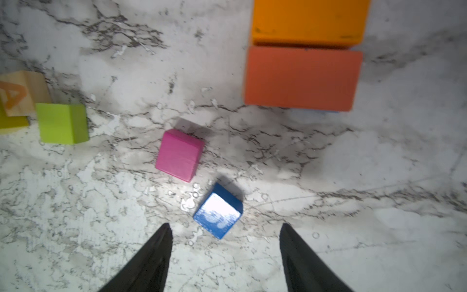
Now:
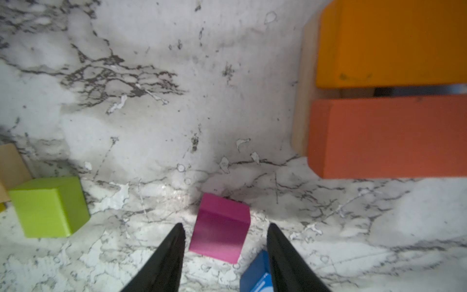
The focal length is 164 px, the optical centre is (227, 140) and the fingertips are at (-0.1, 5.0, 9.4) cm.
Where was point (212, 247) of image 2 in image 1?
[173, 165]
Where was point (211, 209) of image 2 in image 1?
[175, 135]
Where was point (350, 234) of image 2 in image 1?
[285, 176]
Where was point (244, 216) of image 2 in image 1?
[198, 145]
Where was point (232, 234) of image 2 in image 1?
[188, 156]
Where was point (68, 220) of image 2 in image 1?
[73, 134]
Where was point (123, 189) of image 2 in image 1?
[115, 119]
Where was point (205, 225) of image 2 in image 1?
[168, 148]
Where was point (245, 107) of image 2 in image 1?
[209, 62]
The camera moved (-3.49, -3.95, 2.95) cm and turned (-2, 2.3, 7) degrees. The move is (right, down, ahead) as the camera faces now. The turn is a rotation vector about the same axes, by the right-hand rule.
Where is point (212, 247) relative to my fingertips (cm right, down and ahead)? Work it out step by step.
Same point in image 1: (173, 165)
Lens distortion: small
Corrected for the turn = (173, 165) rotated by (2, -2.3, -7) degrees = (169, 166)
Parallax in y = 166 - 247 = -81 px
Pixels from centre = 166 - 140 = 26 px
Depth = (focal length × move down - pixels from centre × move ahead) / parallax = (164 × (-3.95) - 26 × 2.95) / (-81) = (-647.8 - 76.7) / (-81) = -724.5 / (-81) = 8.9 cm
Right of the camera ≈ -0.8 cm
Down from the camera ≈ 5.5 cm
From the fingertips = (right, down, depth) - fingertips = (-0.8, 5.5, 8.9) - (-0.1, 5.0, 9.4) = (-0.7, 0.5, -0.5) cm
Between the fingers? yes
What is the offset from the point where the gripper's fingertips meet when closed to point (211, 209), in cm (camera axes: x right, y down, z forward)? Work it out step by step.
Same point in image 1: (175, 135)
Lens distortion: small
Corrected for the turn = (175, 135) rotated by (2, -2.3, -7) degrees = (167, 136)
Parallax in y = 136 - 209 = -73 px
Pixels from centre = 136 - 140 = -4 px
Depth = (focal length × move down - pixels from centre × move ahead) / parallax = (164 × (-3.95) - (-4) × 2.95) / (-73) = (-647.8 - (-11.8)) / (-73) = -636 / (-73) = 8.7 cm
Right of the camera ≈ -0.8 cm
Down from the camera ≈ 3.4 cm
From the fingertips = (right, down, depth) - fingertips = (-0.8, 3.4, 8.7) - (-0.1, 5.0, 9.4) = (-0.7, -1.6, -0.7) cm
Between the fingers? maybe
